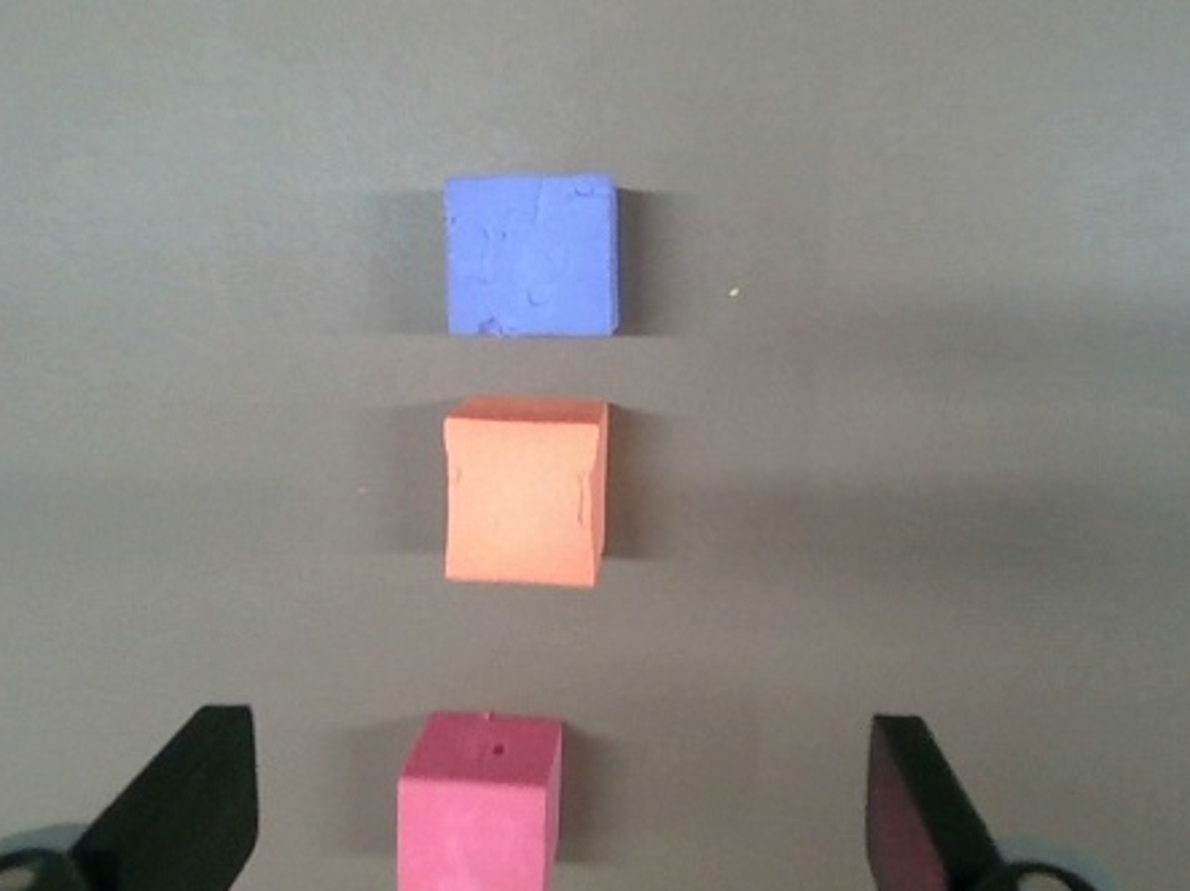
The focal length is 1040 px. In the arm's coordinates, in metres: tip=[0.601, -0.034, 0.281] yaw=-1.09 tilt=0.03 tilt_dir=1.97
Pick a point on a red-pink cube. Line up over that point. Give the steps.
Red-pink cube: pixel (479, 817)
Spot straight below the gripper: (629, 465)
Gap right in the image ~ -0.060 m
Gap up in the image ~ -0.134 m
Image right, in the arm's axes = (cos(yaw), sin(yaw)) = (cos(-1.09), sin(-1.09)) = (0.462, -0.887)
Image up, in the arm's axes = (-sin(yaw), cos(yaw)) = (0.887, 0.462)
Move = gap right * image right + gap up * image up = -0.060 * (0.462, -0.887) + (-0.134) * (0.887, 0.462) = (-0.147, -0.009) m
New position = tip + move = (0.601, -0.034) + (-0.147, -0.009) = (0.454, -0.043) m
Distance to move = sqrt((-0.147)**2 + (-0.009)**2) = 0.147 m
Lined up before the move (within 0.02 m)? 0.147 >= 0.02, so no
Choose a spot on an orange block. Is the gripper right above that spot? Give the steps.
Orange block: pixel (527, 495)
Spot straight below the gripper: (629, 465)
Gap right in the image ~ -0.037 m
Gap up in the image ~ -0.002 m
Image right, in the arm's axes = (cos(yaw), sin(yaw)) = (cos(-1.09), sin(-1.09)) = (0.462, -0.887)
Image up, in the arm's axes = (-sin(yaw), cos(yaw)) = (0.887, 0.462)
Move = gap right * image right + gap up * image up = -0.037 * (0.462, -0.887) + (-0.002) * (0.887, 0.462) = (-0.019, 0.032) m
New position = tip + move = (0.601, -0.034) + (-0.019, 0.032) = (0.582, -0.002) m
Distance to move = sqrt((-0.019)**2 + 0.032**2) = 0.037 m
Lined up (within 0.02 m)? 0.037 >= 0.02, so no
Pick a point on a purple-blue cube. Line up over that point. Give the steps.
Purple-blue cube: pixel (533, 256)
Spot straight below the gripper: (629, 465)
Gap right in the image ~ -0.032 m
Gap up in the image ~ 0.089 m
Image right, in the arm's axes = (cos(yaw), sin(yaw)) = (cos(-1.09), sin(-1.09)) = (0.462, -0.887)
Image up, in the arm's axes = (-sin(yaw), cos(yaw)) = (0.887, 0.462)
Move = gap right * image right + gap up * image up = -0.032 * (0.462, -0.887) + 0.089 * (0.887, 0.462) = (0.064, 0.070) m
New position = tip + move = (0.601, -0.034) + (0.064, 0.070) = (0.665, 0.036) m
Distance to move = sqrt(0.064**2 + 0.070**2) = 0.095 m
Lined up before the move (within 0.02 m)? 0.095 >= 0.02, so no
